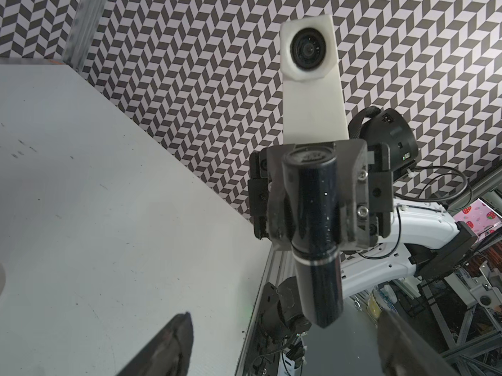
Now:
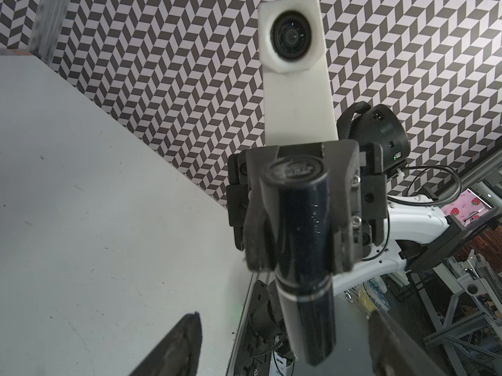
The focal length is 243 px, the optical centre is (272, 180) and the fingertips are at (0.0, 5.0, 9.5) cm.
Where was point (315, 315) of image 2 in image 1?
[324, 278]
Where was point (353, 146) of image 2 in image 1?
[361, 144]
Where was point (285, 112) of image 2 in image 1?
[301, 115]
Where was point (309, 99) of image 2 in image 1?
[323, 104]
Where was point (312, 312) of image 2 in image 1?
[321, 275]
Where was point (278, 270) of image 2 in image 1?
[296, 235]
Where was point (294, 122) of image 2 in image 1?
[309, 124]
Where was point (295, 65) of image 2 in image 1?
[311, 74]
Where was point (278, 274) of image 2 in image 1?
[295, 242]
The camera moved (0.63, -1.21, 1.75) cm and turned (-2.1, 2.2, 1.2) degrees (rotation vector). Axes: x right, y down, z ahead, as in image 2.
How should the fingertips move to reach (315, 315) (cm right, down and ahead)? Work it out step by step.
Same point in image 1: (324, 278)
Lens distortion: small
Without the rotation = (324, 278) rotated by (2.1, -2.2, -1.2) degrees = (316, 266)
Parallax in y = 266 - 315 = -49 px
Pixels from centre = 266 - 180 = 86 px
Depth = (focal length * move down - pixels from centre * move ahead) / parallax = (243 * (-1.21) - 86 * 1.75) / (-49) = (-294.03 - 150.5) / (-49) = -444.53 / (-49) = 9.1 cm
Right of the camera ≈ 1.5 cm
Down from the camera ≈ 4.7 cm
Offset = (right, down, depth) - fingertips = (1.5, 4.7, 9.1) - (0.0, 5.0, 9.5) = (1.5, -0.3, -0.4) cm
Between the fingers? yes
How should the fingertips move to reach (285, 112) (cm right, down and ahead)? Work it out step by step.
Same point in image 1: (301, 115)
Lens distortion: small
Without the rotation = (301, 115) rotated by (2.1, -2.2, -1.2) degrees = (290, 105)
Parallax in y = 105 - 112 = -7 px, too small to triangulate
Depth ≈ 14.1 cm
Right of the camera ≈ 0.7 cm
Down from the camera ≈ -3.7 cm
Offset = (right, down, depth) - fingertips = (0.7, -3.7, 14.1) - (0.0, 5.0, 9.5) = (0.7, -8.7, 4.6) cm
Between the fingers? no
